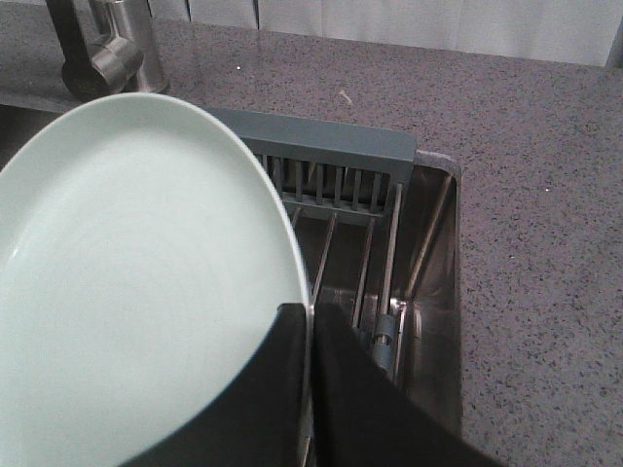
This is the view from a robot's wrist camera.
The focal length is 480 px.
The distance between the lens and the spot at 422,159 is 40.2 centimeters.
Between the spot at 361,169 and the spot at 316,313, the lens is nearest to the spot at 316,313.
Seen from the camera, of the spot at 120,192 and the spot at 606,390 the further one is the spot at 606,390.
